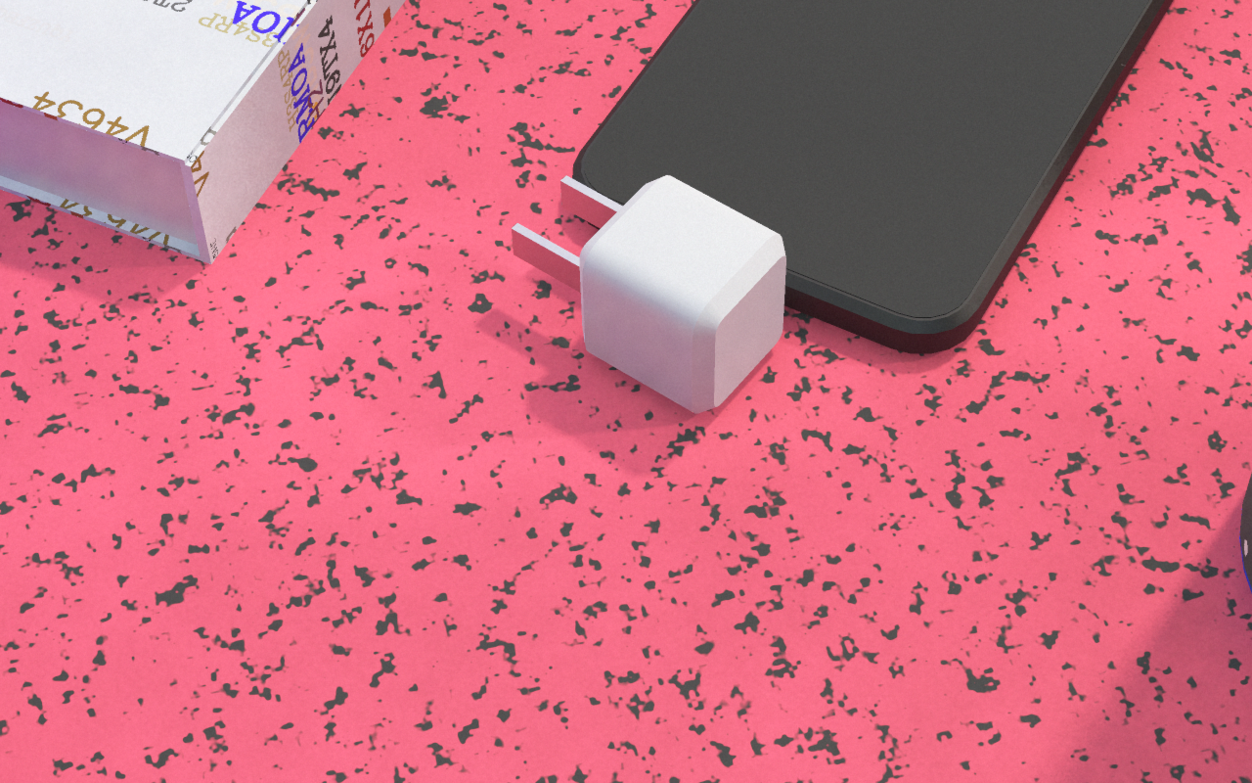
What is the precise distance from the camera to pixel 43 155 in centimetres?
43.0

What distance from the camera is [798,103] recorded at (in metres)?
0.438

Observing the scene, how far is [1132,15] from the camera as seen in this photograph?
45.0 centimetres

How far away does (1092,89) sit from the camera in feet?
1.441

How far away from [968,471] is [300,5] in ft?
0.443

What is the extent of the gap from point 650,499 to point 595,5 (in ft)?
0.360

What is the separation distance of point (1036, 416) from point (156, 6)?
160mm

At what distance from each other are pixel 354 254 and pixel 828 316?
7.9 cm

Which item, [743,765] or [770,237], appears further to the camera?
[770,237]

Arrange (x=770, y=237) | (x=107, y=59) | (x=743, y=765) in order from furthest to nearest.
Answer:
1. (x=107, y=59)
2. (x=770, y=237)
3. (x=743, y=765)

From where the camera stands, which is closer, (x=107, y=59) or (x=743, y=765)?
(x=743, y=765)

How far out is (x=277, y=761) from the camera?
370mm

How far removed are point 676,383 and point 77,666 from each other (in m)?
0.100

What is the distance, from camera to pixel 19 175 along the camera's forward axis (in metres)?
0.438

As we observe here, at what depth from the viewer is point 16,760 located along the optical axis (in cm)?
37.1

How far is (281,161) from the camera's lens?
17.35 inches

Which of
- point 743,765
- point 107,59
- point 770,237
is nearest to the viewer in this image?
point 743,765

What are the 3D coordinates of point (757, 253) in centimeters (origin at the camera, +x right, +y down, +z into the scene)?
(2.0, -2.1, 39.5)

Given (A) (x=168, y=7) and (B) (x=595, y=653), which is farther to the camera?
(A) (x=168, y=7)

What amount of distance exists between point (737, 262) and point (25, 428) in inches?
4.53

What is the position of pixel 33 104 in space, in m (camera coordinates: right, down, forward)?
(-0.095, -0.046, 0.418)

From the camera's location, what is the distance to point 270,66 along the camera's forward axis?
0.425m

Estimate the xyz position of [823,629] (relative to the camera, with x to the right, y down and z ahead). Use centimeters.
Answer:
(2.9, 3.5, 38.3)
